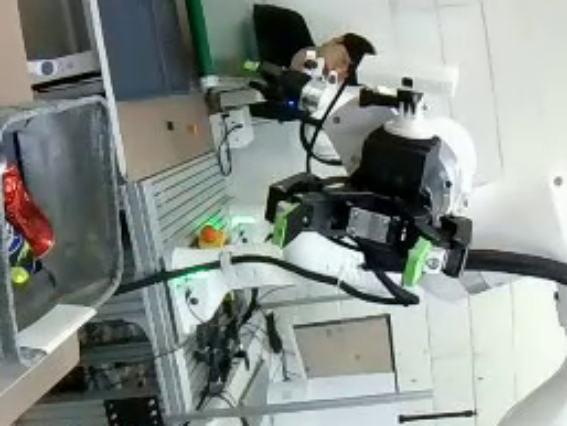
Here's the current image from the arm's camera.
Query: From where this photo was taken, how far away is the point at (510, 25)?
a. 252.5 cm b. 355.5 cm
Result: b. 355.5 cm
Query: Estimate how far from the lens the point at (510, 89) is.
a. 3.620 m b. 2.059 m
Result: a. 3.620 m
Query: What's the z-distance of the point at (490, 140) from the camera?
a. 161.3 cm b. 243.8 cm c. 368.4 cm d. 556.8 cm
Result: c. 368.4 cm
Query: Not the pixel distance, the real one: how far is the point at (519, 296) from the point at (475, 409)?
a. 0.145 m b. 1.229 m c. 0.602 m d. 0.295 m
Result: c. 0.602 m
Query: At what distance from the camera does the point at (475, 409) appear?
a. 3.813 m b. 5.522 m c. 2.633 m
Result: a. 3.813 m
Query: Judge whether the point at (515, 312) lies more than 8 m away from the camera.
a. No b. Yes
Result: a. No
